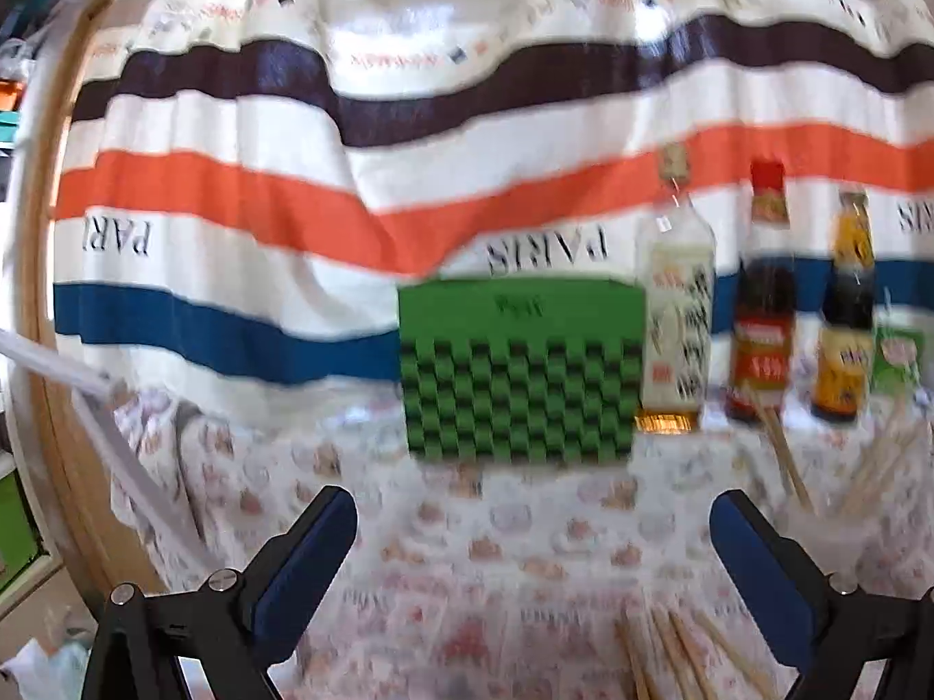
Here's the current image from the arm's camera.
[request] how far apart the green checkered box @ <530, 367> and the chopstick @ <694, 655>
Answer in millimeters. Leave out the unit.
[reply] 263
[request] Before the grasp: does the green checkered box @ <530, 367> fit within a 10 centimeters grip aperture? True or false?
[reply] false
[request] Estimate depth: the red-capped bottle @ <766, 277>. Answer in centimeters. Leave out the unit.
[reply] 33.5
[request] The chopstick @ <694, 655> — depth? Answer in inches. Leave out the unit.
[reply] 10.1
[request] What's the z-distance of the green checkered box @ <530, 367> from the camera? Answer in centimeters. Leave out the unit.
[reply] 29.4
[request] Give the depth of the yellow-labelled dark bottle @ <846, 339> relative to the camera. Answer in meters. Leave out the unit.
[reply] 0.329
